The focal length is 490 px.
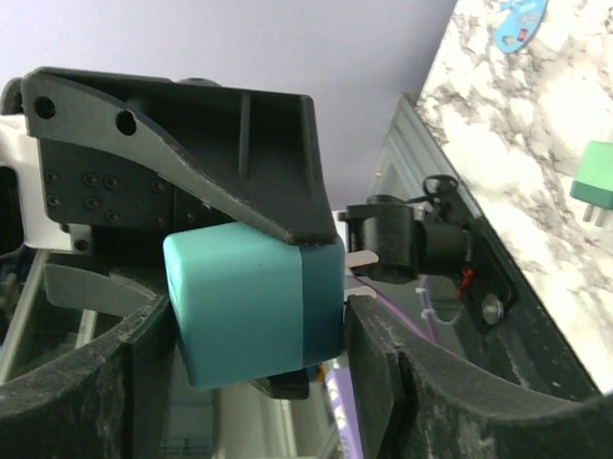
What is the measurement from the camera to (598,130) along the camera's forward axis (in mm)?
403

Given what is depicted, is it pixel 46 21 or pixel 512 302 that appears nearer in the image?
pixel 512 302

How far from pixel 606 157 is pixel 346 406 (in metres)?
0.602

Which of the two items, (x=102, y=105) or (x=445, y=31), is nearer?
(x=102, y=105)

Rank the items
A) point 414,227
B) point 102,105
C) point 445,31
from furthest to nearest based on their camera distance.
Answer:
point 445,31
point 414,227
point 102,105

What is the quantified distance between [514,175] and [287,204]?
16.78 inches

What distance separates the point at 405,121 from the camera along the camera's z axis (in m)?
0.746

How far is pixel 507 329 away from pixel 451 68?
33.6 centimetres

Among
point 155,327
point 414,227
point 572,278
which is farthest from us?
point 414,227

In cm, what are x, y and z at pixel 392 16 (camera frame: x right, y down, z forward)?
(11.6, -28.9, 66.7)

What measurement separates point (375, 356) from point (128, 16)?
0.638 meters

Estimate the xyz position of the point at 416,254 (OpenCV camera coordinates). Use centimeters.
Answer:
(11.6, 2.7, 52.2)

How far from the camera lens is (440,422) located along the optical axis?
6.5 centimetres

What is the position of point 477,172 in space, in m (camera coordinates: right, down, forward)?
(0.193, -0.064, 0.559)

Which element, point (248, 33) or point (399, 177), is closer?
point (248, 33)

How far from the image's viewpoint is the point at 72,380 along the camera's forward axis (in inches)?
3.06

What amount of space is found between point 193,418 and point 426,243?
1.856 meters

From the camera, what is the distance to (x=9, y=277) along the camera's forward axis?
8.352ft

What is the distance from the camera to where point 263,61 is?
0.678 metres

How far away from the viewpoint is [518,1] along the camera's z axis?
50.6 cm

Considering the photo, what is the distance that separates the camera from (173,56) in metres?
0.655

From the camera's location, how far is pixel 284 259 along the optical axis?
123mm

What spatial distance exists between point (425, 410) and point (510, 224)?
467 millimetres
